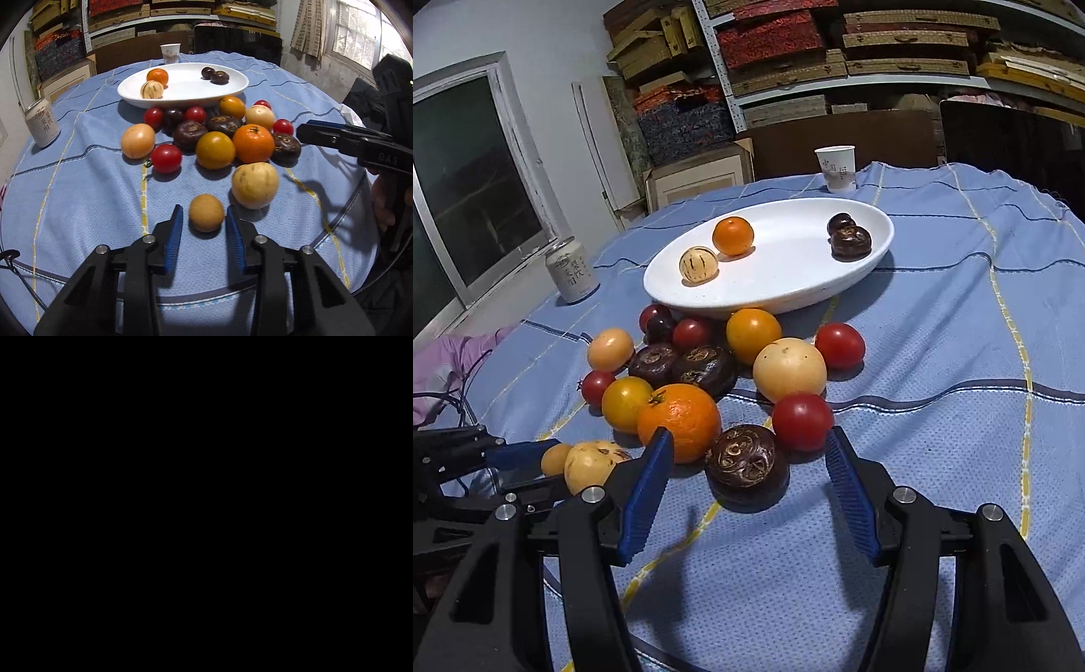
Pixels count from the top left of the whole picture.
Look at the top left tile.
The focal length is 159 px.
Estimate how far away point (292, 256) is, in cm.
6.5
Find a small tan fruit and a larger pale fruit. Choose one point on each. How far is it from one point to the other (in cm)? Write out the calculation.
Small tan fruit: pixel (206, 213), depth ≈ 10.7 cm
Larger pale fruit: pixel (255, 184), depth ≈ 10.8 cm
Offset in the image plane ≈ 3.9 cm
Depth offset = 10.8 - 10.7 = 0.1 cm
Distance = √(offset in the image plane² + depth offset²) = √(3.9² + 0.1²) = 3.9 cm
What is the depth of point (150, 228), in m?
0.116
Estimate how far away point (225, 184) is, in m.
0.149
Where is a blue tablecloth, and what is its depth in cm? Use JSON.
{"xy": [77, 196], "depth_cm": 13.1}
